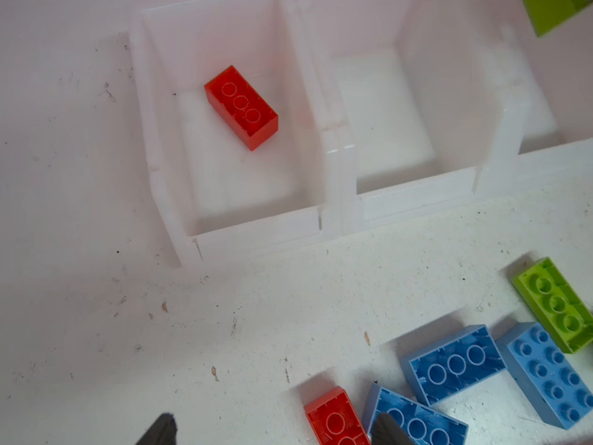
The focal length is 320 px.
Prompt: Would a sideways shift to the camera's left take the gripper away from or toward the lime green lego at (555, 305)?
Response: away from

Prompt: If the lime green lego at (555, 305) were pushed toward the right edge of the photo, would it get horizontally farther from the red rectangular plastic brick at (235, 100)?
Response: yes

